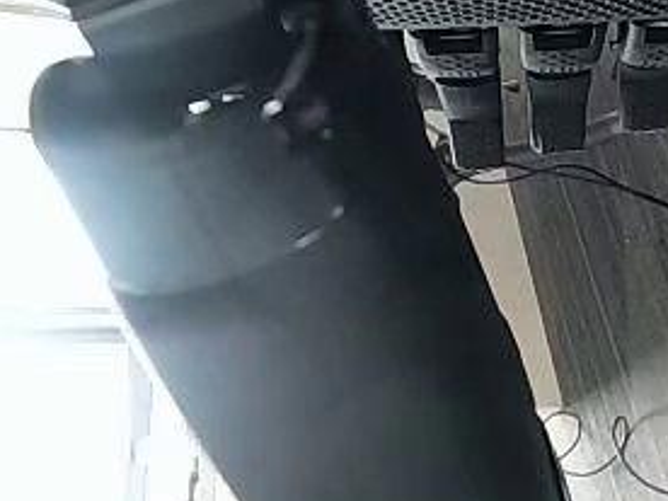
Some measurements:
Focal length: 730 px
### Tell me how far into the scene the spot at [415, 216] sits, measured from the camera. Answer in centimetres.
6.7 cm

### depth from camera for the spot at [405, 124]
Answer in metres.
0.067 m

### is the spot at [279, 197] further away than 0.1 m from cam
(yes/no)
no

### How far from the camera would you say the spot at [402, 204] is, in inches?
2.6 in

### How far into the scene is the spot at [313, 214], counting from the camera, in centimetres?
6.4 cm

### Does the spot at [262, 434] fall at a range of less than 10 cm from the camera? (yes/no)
yes

